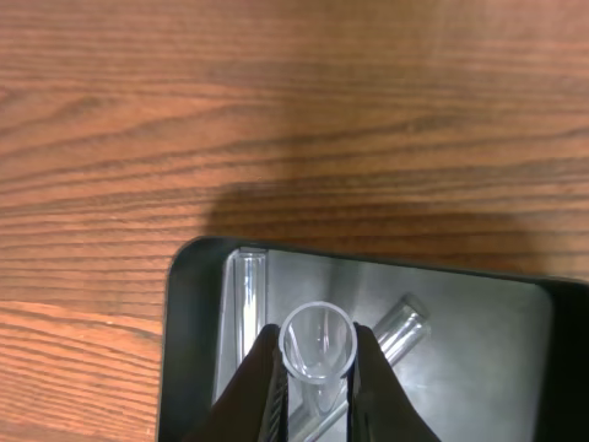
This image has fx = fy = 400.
Operator: Quick check: how far is the point at 560,208 from the point at 260,273? Report lengths in cm. A rough figure will do. Write numbers in words.
Robot: Fifteen centimetres
Operator: Out of the point at 16,128 and the point at 491,345, which one is the farther away?
Robot: The point at 16,128
Operator: How much distance separates the camera from the point at 165,95? Report lengths in cm. A rough figure will do. Write numbers in words.
Robot: Twenty-two centimetres
Operator: What is the distance between the camera and the point at 260,273? Report lengths in cm. A rough figure will do. Write numbers in words.
Robot: Twenty-one centimetres
